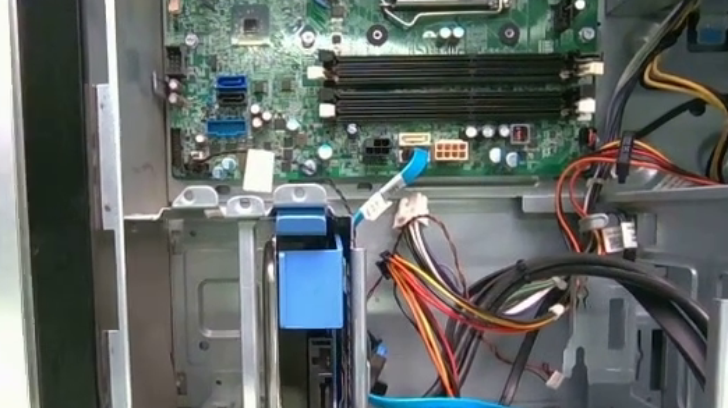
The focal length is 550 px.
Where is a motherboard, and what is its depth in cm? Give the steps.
Pixel: (338, 43)
Edges: (166, 50), (596, 50)
Apparent size = 596 − 166 = 430 px
True size ≈ 24.5 cm
Depth = focal length × true size / apparent size = 550 × 24.5 / 430 = 31.3 cm
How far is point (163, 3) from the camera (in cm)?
31.5
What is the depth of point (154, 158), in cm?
30.3
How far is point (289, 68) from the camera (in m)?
0.316
